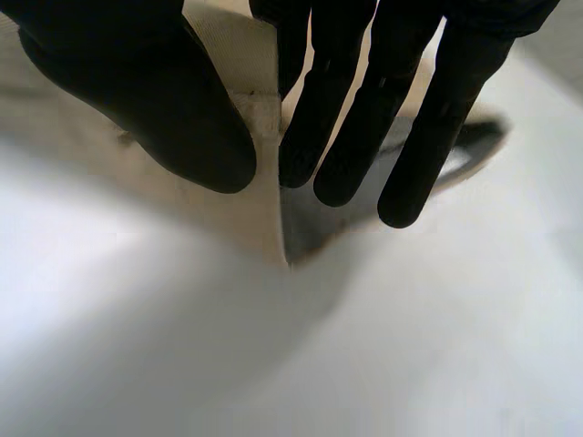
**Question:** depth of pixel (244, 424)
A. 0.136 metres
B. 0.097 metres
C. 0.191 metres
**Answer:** A

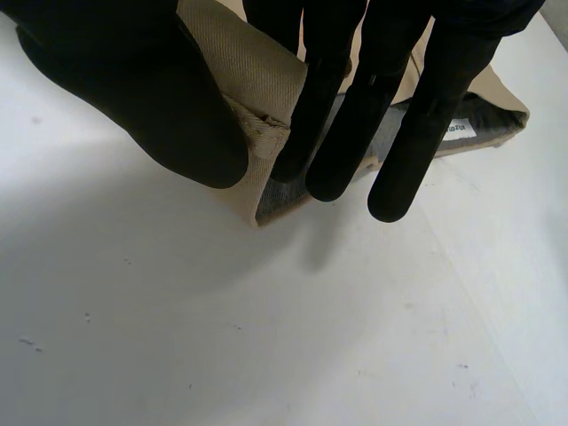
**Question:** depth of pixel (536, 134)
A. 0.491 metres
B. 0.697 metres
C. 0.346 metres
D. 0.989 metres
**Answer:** C

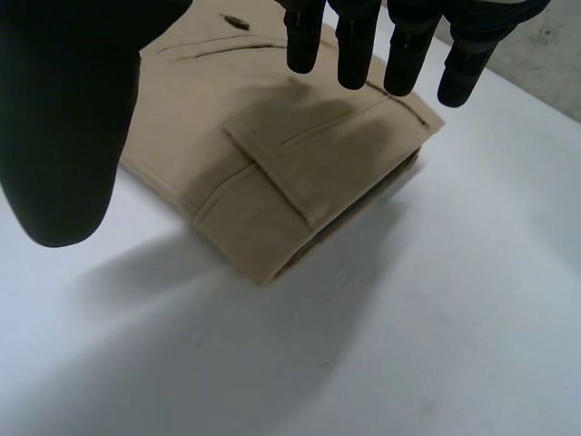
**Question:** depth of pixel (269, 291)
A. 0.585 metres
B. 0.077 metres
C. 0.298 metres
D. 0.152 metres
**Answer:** D

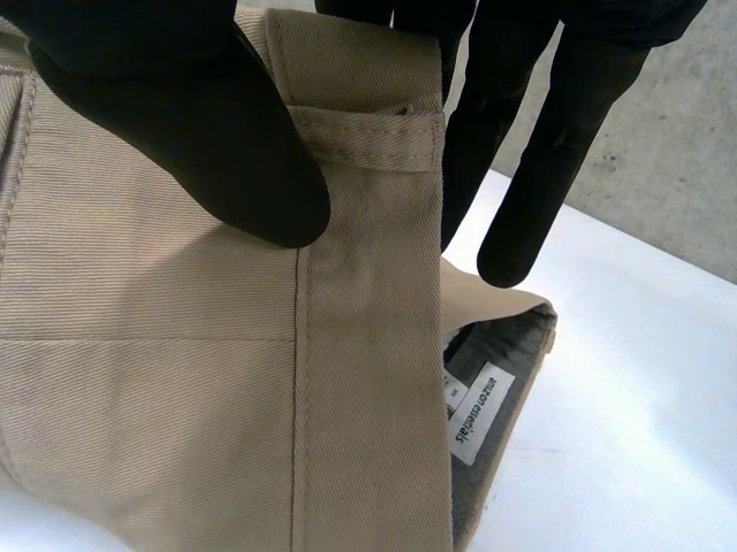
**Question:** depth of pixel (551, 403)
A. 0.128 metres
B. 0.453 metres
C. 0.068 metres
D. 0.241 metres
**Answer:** D

